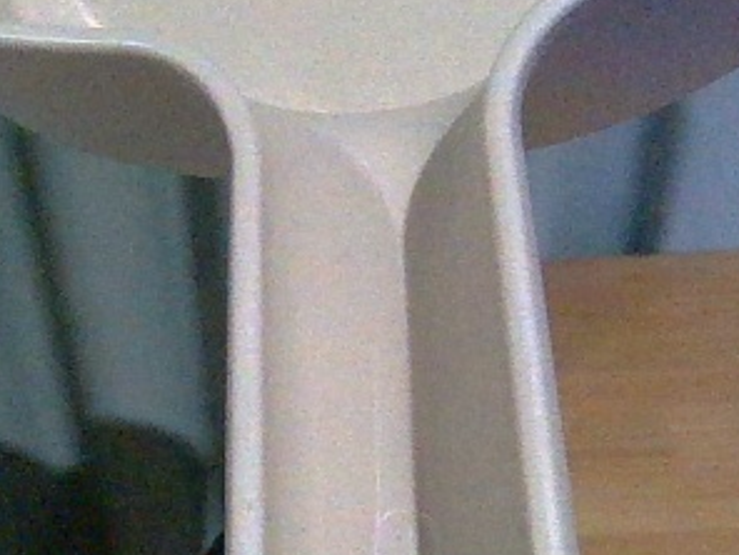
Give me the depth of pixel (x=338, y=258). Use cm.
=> 10.8
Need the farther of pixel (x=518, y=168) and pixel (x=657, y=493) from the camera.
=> pixel (x=657, y=493)
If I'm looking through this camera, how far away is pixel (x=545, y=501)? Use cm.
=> 7.5
